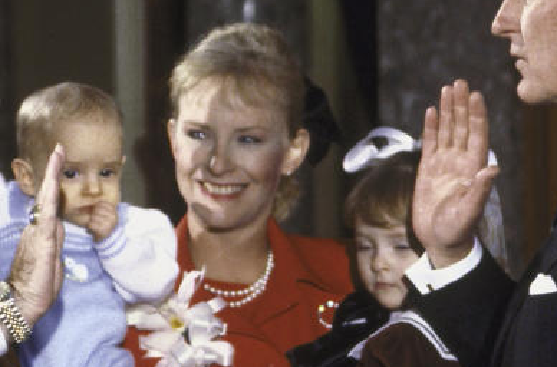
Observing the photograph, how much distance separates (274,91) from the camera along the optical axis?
2.49m

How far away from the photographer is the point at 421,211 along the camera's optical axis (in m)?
2.28

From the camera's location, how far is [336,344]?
94.4 inches

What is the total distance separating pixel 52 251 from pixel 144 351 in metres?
0.56

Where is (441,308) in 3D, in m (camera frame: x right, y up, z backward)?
(0.28, -0.22, -2.27)

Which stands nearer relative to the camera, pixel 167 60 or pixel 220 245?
pixel 220 245

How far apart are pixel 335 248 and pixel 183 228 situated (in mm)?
313

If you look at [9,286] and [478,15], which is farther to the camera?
[478,15]

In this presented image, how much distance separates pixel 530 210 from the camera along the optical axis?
12.4 ft

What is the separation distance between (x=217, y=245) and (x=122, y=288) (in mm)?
242

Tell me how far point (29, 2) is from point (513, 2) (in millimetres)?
3048

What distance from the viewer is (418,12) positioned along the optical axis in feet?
10.3

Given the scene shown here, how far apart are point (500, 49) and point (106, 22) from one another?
184 centimetres

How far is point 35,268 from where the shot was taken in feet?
6.22

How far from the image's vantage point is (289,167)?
2.54 m

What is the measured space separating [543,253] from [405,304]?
0.46m

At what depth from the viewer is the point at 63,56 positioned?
4538 millimetres

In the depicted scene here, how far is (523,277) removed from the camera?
2.01 meters

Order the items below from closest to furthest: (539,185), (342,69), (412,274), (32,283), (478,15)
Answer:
(32,283) < (412,274) < (478,15) < (539,185) < (342,69)

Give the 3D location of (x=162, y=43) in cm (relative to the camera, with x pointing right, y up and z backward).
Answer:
(-38, 46, -435)

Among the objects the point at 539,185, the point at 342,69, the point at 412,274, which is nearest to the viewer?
the point at 412,274

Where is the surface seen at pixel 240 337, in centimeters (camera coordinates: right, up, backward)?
(-7, -29, -245)

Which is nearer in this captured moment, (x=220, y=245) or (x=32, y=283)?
(x=32, y=283)
